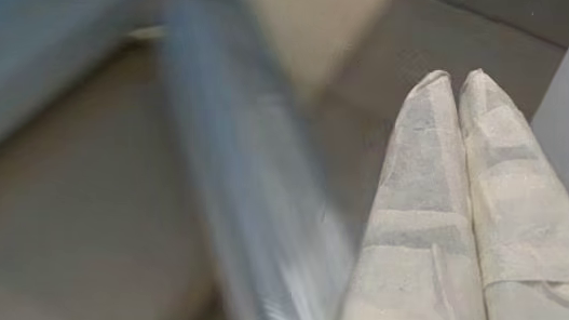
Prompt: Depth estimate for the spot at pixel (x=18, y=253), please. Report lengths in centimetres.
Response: About 36.1 centimetres.

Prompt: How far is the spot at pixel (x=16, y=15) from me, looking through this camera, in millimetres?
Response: About 408 millimetres.

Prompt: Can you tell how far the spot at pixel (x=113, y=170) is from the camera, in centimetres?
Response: About 40.8 centimetres.

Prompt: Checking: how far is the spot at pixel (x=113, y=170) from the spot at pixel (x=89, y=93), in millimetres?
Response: About 63 millimetres.

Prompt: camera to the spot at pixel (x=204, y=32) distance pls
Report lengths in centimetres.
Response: About 41.9 centimetres.

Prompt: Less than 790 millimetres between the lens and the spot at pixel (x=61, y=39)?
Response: Yes.

